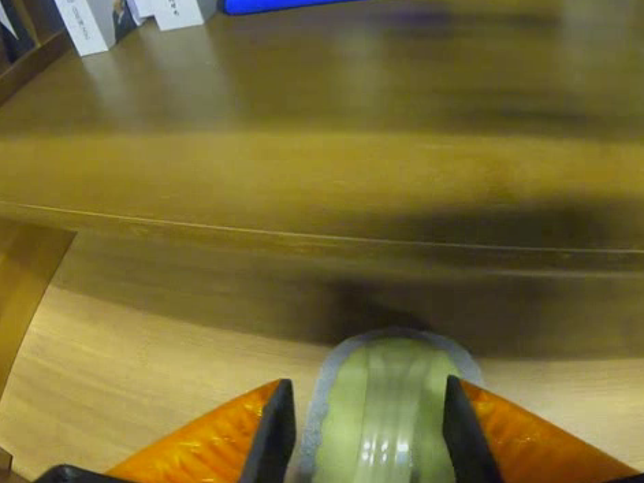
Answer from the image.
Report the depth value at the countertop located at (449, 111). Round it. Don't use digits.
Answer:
Fourteen centimetres.
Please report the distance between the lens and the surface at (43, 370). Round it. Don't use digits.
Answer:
Twenty-four centimetres.
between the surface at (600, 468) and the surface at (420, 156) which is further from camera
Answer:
The surface at (420, 156).
